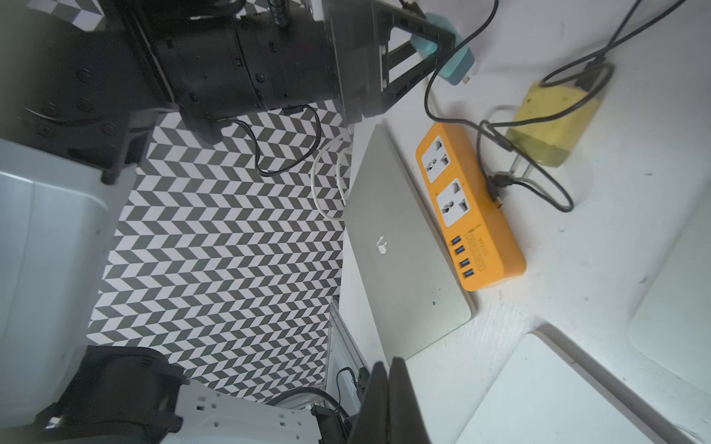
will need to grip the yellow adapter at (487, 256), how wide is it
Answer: about 50 millimeters
